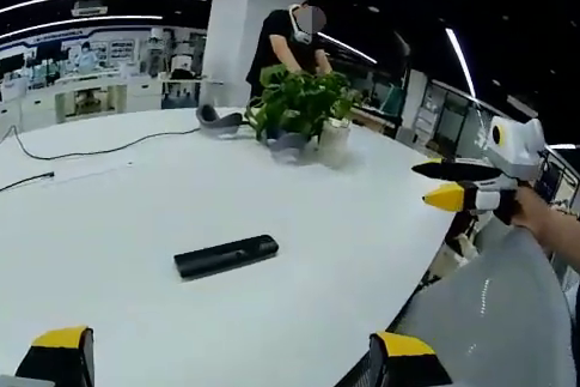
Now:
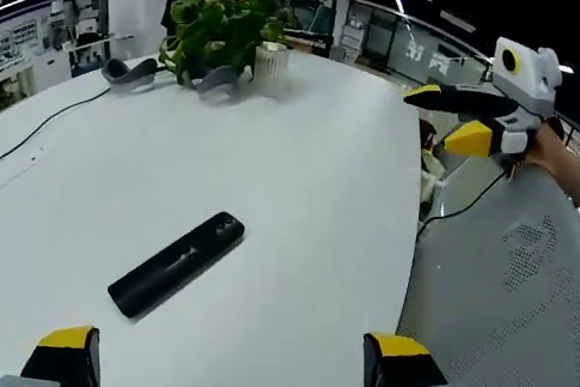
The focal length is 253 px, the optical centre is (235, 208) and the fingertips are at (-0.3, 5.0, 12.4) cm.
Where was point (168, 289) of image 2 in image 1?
[217, 268]
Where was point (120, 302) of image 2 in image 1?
[179, 266]
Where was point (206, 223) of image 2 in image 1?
[252, 238]
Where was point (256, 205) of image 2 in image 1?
[293, 237]
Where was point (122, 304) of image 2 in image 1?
[180, 268]
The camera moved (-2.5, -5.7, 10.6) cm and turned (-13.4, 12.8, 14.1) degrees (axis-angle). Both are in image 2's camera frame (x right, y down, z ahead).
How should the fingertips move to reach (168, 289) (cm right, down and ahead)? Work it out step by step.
Match in image 1: (217, 268)
Lens distortion: small
Corrected for the turn = (217, 268) rotated by (13.4, -12.8, -14.1) degrees = (168, 219)
Disparity in y = 219 − 289 = -70 px
Pixels from centre = 219 − 208 = 11 px
Depth = (focal length × move down − pixels from centre × move ahead) / disparity = (253 × (-5.7) − 11 × 10.6) / (-70) = (-1442.1 − 116.6) / (-70) = -1558.7 / (-70) = 22.3 cm
Right of the camera ≈ -6.3 cm
Down from the camera ≈ 7.5 cm
Offset = (right, down, depth) − fingertips = (-6.3, 7.5, 22.3) − (-0.3, 5.0, 12.4) = (-6.0, 2.5, 9.9) cm
Between the fingers? no
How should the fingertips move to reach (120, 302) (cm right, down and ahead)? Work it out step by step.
Match in image 1: (179, 266)
Lens distortion: too large to triangulate
Estimated depth ≈ 19.3 cm
Right of the camera ≈ -10.0 cm
Down from the camera ≈ 8.1 cm
Offset = (right, down, depth) − fingertips = (-10.0, 8.1, 19.3) − (-0.3, 5.0, 12.4) = (-9.7, 3.1, 6.9) cm
Between the fingers? no
